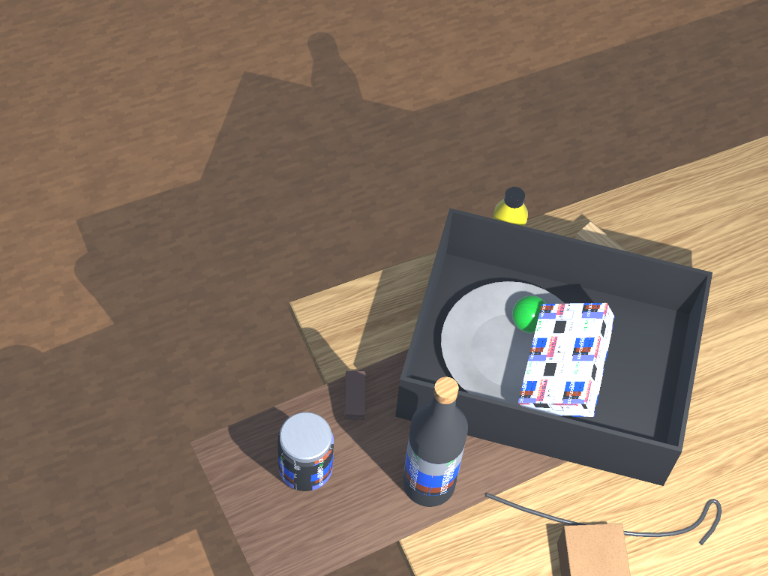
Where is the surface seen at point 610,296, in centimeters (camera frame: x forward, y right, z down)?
(224.1, 35.2, 1.3)

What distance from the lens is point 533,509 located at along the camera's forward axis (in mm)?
2059

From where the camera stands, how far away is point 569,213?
2.322m

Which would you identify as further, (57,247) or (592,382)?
(57,247)

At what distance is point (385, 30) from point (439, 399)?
189.6cm

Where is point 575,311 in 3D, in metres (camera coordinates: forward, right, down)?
(2.111, 0.280, 0.034)

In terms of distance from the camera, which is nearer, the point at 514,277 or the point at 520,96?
the point at 514,277

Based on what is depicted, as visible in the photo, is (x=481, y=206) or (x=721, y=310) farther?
(x=481, y=206)

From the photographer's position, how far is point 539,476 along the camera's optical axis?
6.844 feet

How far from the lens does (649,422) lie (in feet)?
7.001

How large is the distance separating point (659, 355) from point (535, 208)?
1.142 m

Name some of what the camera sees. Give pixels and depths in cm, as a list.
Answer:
- bottle [435, 447]: 188.8 cm

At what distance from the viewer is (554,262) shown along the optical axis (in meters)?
2.210

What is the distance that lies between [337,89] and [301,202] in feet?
1.101

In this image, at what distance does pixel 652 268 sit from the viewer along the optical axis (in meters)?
2.156

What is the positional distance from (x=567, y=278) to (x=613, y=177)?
116.6cm

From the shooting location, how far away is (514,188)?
84.70 inches

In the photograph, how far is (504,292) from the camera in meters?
2.215
